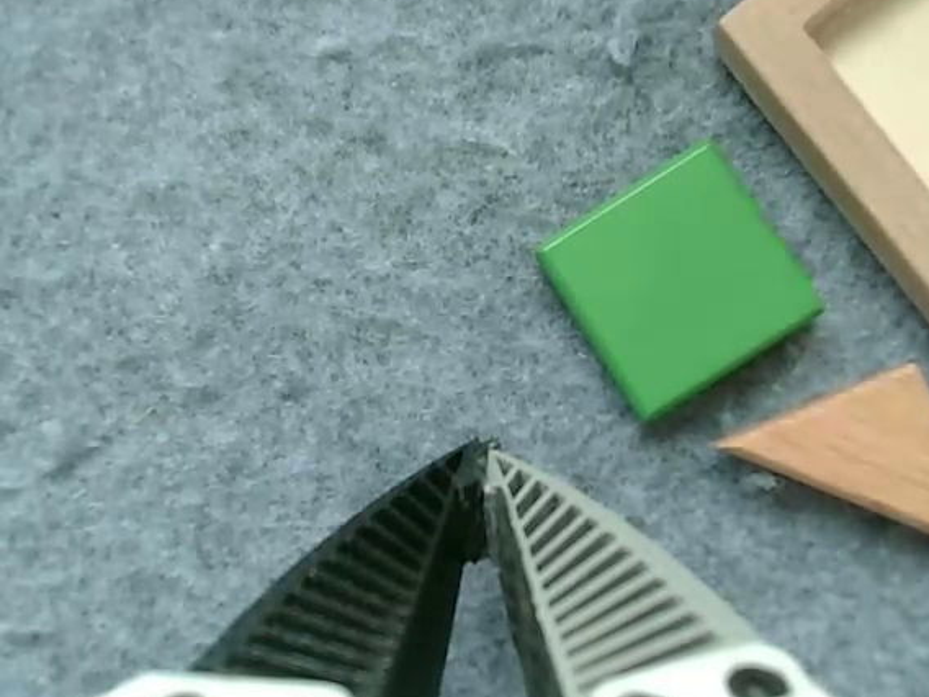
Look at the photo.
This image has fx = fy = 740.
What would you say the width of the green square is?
0.035 m
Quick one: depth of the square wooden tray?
0.121 m
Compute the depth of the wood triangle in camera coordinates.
0.117 m
